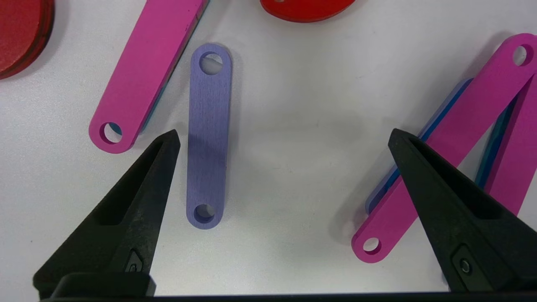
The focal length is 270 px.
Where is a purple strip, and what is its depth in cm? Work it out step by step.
Pixel: (208, 136)
Opposite edges: (205, 229), (212, 43)
Apparent size = √((212 − 205)² + (229 − 43)²) = 186 px
Physical size ≈ 8.8 cm
Distance from the camera = focal length × physical size ÷ apparent size = 270 × 8.8 ÷ 186 = 12.8 cm
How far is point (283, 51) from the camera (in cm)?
12.7
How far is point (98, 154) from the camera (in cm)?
13.0
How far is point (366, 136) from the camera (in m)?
0.138
